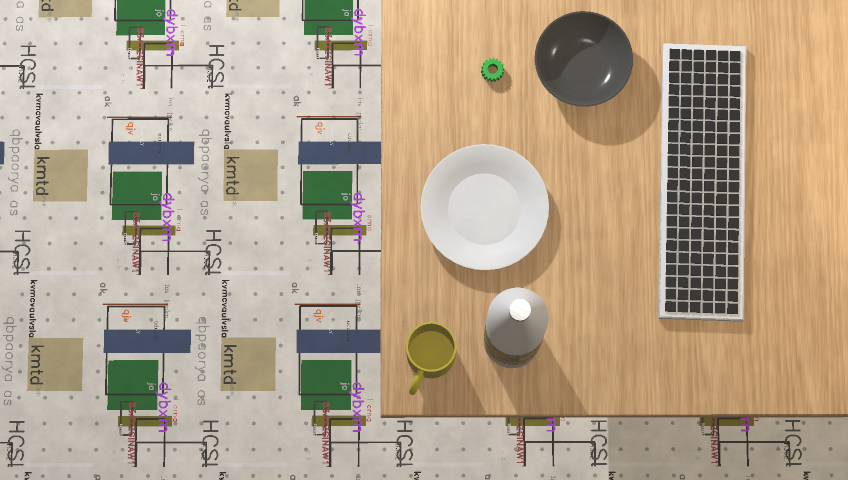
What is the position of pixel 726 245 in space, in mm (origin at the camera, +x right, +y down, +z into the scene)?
(466, 8, 3486)

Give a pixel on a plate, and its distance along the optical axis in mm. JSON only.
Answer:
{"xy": [484, 207], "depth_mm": 3507}

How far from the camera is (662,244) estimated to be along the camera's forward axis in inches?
137.26

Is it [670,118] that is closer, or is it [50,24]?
[670,118]

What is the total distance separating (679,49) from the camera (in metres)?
3.539

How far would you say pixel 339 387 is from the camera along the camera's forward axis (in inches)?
165.29

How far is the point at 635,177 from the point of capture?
11.547 ft

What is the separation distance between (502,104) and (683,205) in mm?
323

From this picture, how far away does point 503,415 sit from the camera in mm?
3455

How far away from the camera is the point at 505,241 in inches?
137.64

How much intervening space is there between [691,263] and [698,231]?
51 mm

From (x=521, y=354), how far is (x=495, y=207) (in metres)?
0.295

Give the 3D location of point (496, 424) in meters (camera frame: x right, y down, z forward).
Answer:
(0.134, 0.341, 4.186)

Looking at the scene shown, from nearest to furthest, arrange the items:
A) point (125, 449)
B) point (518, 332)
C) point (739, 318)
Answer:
point (518, 332), point (739, 318), point (125, 449)

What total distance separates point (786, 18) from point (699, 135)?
24.1 centimetres

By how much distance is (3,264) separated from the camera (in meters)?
4.241

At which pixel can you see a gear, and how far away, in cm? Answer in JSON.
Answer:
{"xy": [491, 64], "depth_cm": 353.9}

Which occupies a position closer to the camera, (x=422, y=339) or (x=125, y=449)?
(x=422, y=339)

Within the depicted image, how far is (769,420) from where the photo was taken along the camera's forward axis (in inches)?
164.81
